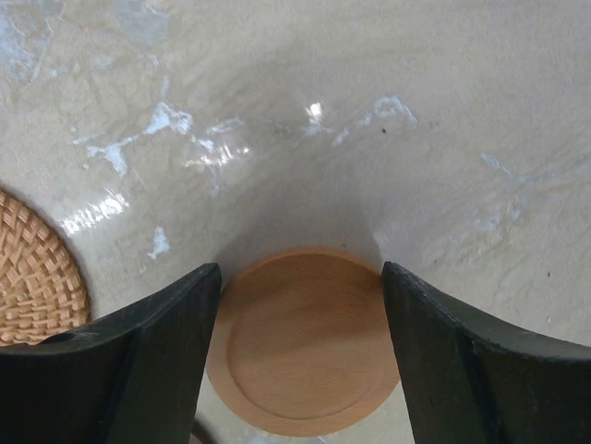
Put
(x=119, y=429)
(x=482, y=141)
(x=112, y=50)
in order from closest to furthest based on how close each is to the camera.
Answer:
(x=119, y=429), (x=112, y=50), (x=482, y=141)

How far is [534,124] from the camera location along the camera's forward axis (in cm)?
15.0

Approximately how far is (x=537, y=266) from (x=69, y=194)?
0.203m

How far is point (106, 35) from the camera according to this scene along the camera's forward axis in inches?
5.04

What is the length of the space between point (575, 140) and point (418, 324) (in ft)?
0.387

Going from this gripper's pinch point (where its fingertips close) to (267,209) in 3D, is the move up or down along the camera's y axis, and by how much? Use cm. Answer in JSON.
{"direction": "up", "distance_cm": 2.5}

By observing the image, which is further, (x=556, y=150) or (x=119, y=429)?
(x=556, y=150)

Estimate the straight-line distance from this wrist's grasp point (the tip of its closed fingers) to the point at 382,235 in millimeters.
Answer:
39

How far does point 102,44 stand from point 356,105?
0.096m

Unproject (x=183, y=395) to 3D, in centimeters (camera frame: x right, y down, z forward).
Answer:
(-3.5, 4.9, 10.5)

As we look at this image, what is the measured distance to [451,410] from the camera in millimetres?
81

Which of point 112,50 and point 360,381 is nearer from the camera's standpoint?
point 112,50

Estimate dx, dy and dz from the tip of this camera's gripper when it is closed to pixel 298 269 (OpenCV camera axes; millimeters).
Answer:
(0, -1, 0)

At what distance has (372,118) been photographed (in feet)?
0.471

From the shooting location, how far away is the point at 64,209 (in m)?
0.141

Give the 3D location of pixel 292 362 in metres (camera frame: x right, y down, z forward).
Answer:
(-0.005, 0.059, 0.159)

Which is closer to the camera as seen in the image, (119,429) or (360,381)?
(119,429)

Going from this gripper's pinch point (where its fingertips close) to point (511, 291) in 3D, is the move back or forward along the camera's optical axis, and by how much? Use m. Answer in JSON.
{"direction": "forward", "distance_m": 0.019}

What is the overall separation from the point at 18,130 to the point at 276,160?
9.6 centimetres

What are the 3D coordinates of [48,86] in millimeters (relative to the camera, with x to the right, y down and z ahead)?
(-92, -51, 130)

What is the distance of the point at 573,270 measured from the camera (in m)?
0.169

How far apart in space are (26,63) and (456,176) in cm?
16.9

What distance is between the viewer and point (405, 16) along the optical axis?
0.445ft

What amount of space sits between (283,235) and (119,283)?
7.1 cm

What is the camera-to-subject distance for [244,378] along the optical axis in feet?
0.522

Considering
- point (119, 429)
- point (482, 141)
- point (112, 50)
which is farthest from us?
point (482, 141)

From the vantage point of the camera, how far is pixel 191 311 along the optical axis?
0.372 feet
